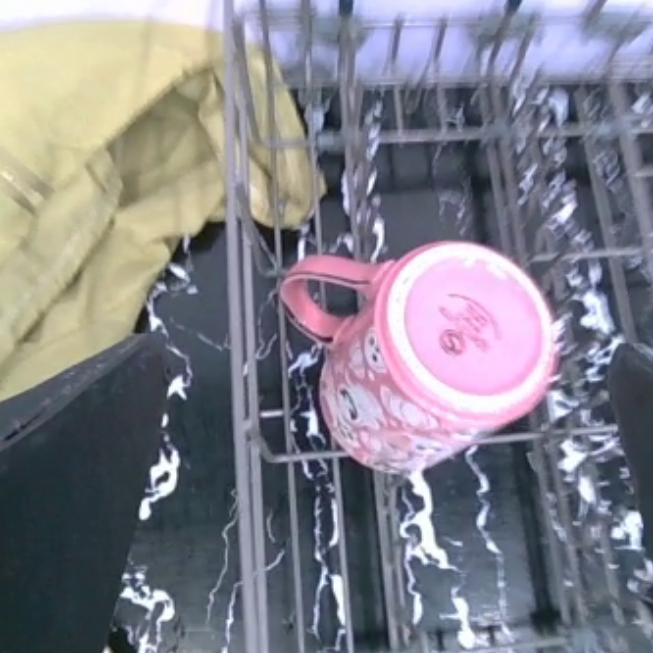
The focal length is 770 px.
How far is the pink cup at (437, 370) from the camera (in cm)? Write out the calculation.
Physical size ≈ 9.1 cm
Edge pixels: (399, 259), (465, 447)
Size in the image = sqrt((465 - 399)^2 + (447 - 259)^2) = 199 px
Distance = focal length * physical size / size in the image = 770 * 9.1 / 199 = 35.2 cm
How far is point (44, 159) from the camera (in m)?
0.45
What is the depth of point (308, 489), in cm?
45.7
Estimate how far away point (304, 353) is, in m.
0.48
